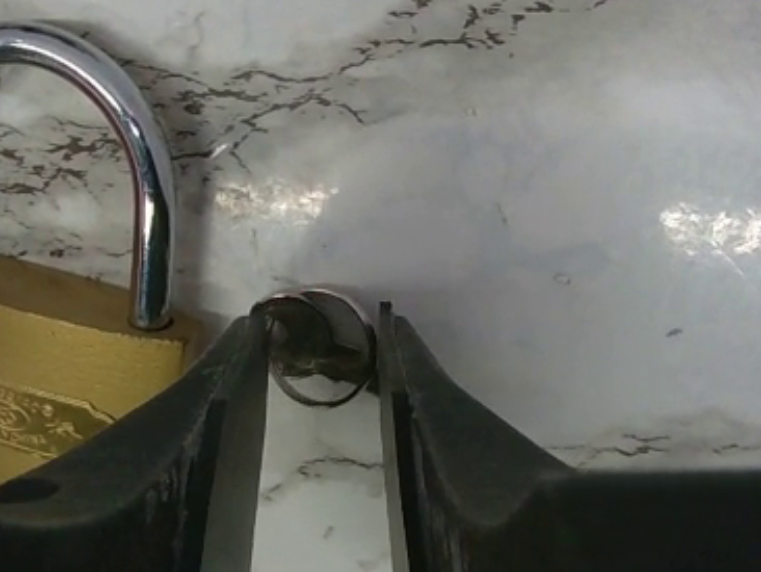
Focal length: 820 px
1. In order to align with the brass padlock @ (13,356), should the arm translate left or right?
left
